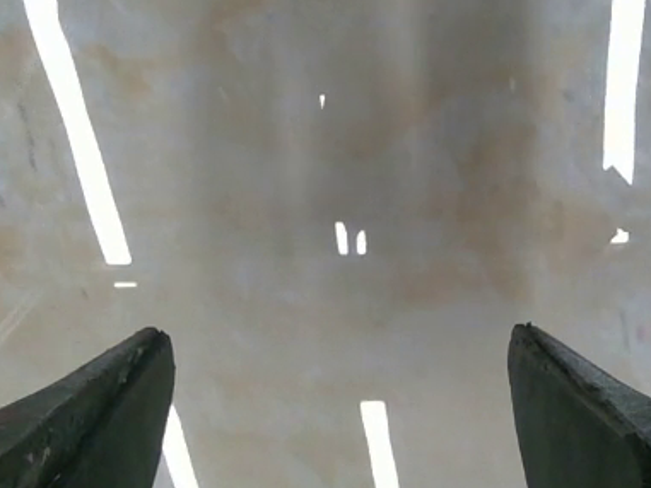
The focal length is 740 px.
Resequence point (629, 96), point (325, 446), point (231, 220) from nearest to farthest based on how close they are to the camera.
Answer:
point (629, 96) < point (231, 220) < point (325, 446)

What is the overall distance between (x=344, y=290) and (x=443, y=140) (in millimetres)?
45

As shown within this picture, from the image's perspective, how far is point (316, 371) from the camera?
7.54 inches

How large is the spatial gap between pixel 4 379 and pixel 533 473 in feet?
0.48

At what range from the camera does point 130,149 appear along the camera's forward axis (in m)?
0.17

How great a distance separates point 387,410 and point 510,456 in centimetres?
3.6

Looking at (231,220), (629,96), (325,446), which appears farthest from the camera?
(325,446)

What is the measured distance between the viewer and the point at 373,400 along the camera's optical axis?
0.19 metres

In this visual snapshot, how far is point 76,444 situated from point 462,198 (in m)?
0.10

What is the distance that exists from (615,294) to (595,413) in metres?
0.08

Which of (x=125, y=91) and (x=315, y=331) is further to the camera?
(x=315, y=331)

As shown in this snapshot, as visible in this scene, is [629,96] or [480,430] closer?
[629,96]

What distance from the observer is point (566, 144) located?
15.5 cm

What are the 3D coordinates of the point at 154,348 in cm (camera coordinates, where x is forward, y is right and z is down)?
(13.5, -3.1, 1.9)

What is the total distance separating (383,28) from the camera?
0.15m

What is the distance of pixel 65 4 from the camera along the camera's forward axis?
6.21 inches

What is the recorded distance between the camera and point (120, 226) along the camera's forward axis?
7.09 inches

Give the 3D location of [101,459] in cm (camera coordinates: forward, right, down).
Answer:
(10.8, -3.2, 3.1)

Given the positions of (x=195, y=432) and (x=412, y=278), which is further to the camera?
(x=195, y=432)

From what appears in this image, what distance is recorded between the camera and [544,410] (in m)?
0.12

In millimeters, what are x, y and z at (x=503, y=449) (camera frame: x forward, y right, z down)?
(195, 47, 55)

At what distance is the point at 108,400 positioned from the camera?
11.1cm

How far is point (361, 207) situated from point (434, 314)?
3.3 cm
